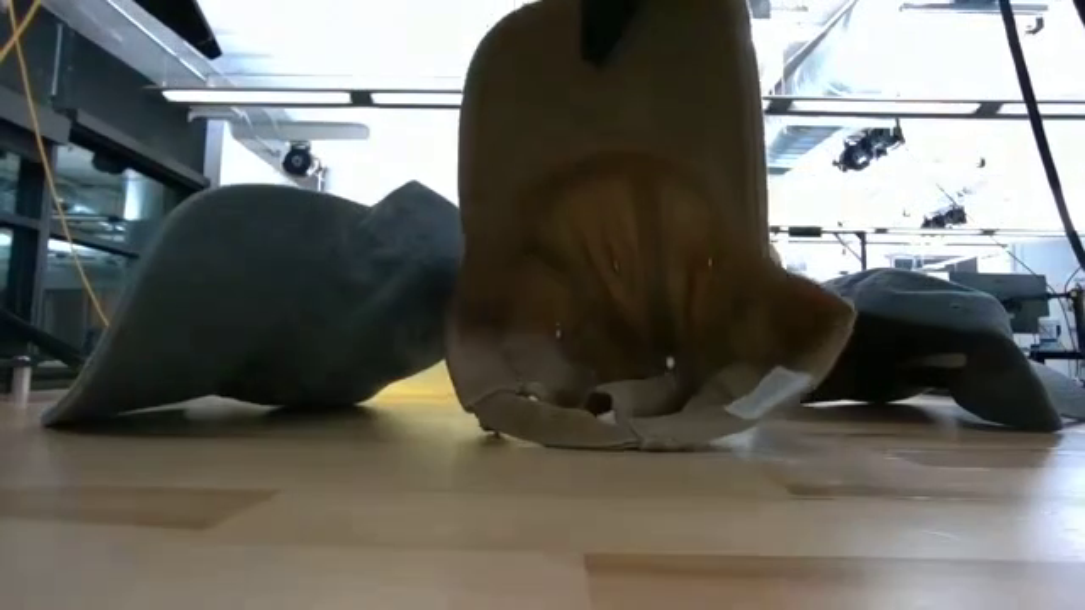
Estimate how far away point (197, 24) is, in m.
0.370
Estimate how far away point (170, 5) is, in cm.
35.9
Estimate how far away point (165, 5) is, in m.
0.357
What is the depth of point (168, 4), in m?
0.358
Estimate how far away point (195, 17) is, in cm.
36.8
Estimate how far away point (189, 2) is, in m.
0.363
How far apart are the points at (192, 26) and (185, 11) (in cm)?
0.9
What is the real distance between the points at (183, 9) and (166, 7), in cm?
0.9
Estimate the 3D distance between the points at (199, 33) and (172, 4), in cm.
2.0
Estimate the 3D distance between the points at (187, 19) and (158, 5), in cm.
1.6
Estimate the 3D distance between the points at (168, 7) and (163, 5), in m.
0.003
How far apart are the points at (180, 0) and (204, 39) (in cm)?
2.5
